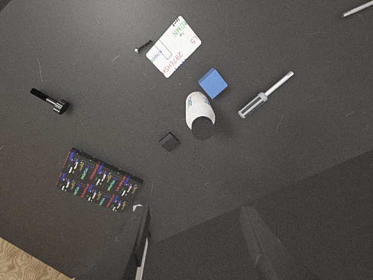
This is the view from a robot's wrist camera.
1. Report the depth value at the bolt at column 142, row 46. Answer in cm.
Relative to the camera, the bolt at column 142, row 46 sits at a depth of 30.4 cm.
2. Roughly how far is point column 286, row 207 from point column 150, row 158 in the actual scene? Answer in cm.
Point column 286, row 207 and point column 150, row 158 sit about 187.3 cm from each other.
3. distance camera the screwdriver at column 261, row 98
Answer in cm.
The camera is separated from the screwdriver at column 261, row 98 by 33.3 cm.
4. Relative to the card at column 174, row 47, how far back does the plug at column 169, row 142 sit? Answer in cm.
Behind the card at column 174, row 47, at a greater camera distance, sits the plug at column 169, row 142, by 7.2 cm.
